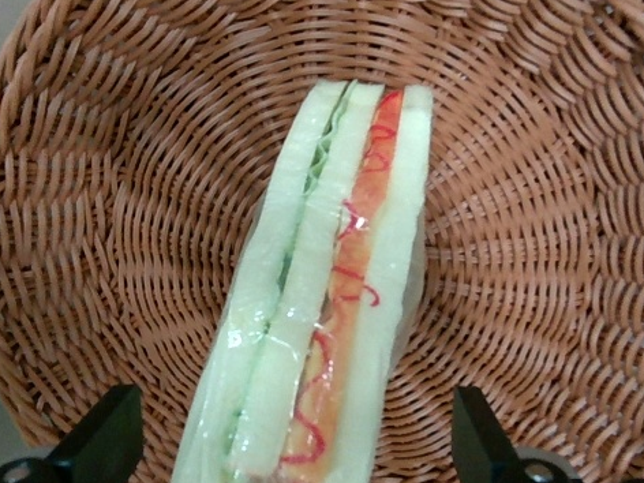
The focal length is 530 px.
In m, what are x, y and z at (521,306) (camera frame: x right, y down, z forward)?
(0.086, 0.028, 0.224)

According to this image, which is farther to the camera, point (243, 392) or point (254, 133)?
point (254, 133)

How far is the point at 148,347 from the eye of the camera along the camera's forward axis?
256mm

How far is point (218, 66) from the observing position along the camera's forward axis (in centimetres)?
22.4

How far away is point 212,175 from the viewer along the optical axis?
231mm

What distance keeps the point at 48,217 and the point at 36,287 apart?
30mm

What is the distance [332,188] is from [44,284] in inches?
5.71

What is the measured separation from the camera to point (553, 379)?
0.23m

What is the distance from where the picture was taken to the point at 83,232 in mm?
241

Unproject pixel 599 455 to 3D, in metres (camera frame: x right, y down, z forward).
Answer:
(0.110, 0.084, 0.207)

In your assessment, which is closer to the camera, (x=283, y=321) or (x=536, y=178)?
(x=283, y=321)

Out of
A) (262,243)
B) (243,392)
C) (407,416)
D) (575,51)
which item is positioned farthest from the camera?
(407,416)

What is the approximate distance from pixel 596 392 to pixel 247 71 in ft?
0.64

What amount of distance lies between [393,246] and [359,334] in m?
0.03

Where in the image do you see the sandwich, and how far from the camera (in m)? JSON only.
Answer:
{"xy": [317, 313], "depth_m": 0.147}

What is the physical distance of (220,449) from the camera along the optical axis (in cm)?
13.1

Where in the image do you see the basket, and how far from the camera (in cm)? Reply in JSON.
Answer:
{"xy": [583, 163], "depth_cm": 21.0}

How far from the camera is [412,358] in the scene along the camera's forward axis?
23.7cm

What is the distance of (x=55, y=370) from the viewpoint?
23.5cm
